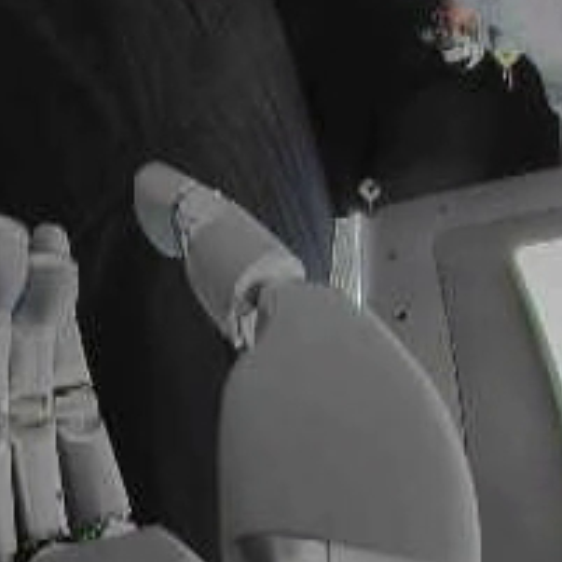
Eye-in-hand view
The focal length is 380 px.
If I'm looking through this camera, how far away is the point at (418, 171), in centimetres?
321.8
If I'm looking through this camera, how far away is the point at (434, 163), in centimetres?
311.7
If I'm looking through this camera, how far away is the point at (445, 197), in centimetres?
319.6
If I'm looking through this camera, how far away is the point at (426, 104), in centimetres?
283.8
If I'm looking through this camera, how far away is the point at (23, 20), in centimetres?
30.5
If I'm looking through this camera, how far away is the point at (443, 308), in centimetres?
256.6
